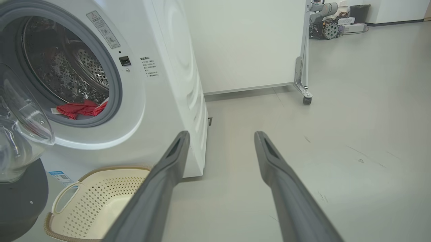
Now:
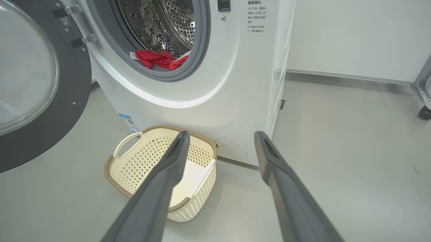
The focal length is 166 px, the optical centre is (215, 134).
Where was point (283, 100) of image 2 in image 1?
[210, 118]
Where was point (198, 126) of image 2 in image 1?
[135, 158]
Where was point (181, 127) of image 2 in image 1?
[118, 164]
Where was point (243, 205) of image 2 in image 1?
[194, 214]
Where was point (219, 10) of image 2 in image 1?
[123, 65]
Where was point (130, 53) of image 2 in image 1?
[52, 109]
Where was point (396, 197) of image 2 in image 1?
[301, 165]
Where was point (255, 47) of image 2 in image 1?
[157, 86]
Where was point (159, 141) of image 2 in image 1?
[99, 185]
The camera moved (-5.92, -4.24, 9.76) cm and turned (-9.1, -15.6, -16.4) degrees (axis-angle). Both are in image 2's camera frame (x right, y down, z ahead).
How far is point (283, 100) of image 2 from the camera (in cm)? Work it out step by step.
Match in image 1: (210, 118)
Lens distortion: small
With the camera's turn undone = (210, 118) rotated by (9.1, 15.6, 16.4) degrees = (265, 96)
Disparity in x = 265 - 283 = -18 px
Pixels from centre = 265 - 215 = 50 px
Depth = (focal length × move right - pixels from centre × move ahead) / disparity = (166 × (-5.92) - 50 × 9.76) / (-18) = (-982.72 - 488) / (-18) = -1470.72 / (-18) = 81.7 cm
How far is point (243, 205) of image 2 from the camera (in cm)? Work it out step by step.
Match in image 1: (194, 214)
Lens distortion: small
With the camera's turn undone = (194, 214) rotated by (9.1, 15.6, 16.4) degrees = (222, 181)
Disparity in y = 181 - 205 = -24 px
Pixels from centre = 181 - 134 = 47 px
Depth = (focal length × move down - pixels from centre × move ahead) / disparity = (166 × (-4.24) - 47 × 9.76) / (-24) = (-703.84 - 458.72) / (-24) = -1162.56 / (-24) = 48.4 cm
